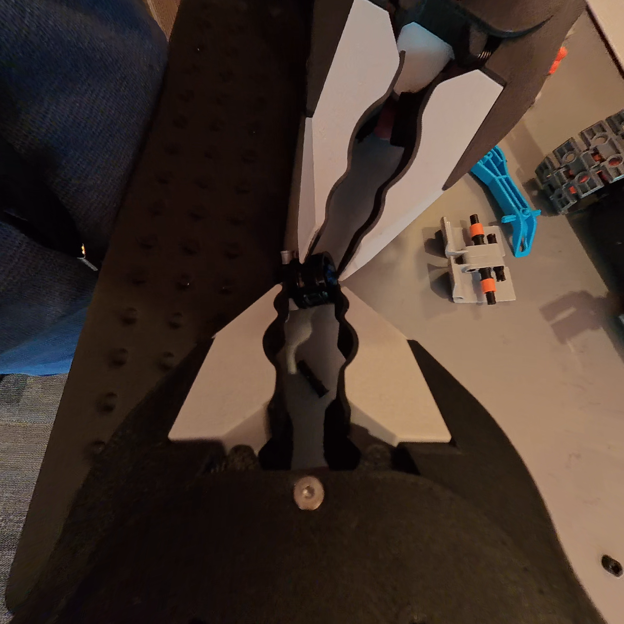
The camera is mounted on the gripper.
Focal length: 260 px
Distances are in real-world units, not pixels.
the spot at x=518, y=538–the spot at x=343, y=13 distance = 161 millimeters.
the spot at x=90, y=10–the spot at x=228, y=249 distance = 125 millimeters.
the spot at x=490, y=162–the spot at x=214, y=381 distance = 236 millimeters.
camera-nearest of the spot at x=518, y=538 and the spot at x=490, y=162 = The spot at x=518, y=538.
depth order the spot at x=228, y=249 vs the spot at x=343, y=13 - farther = The spot at x=228, y=249.
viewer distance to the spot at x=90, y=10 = 125 millimeters.
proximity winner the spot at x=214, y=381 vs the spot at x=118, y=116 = The spot at x=214, y=381.
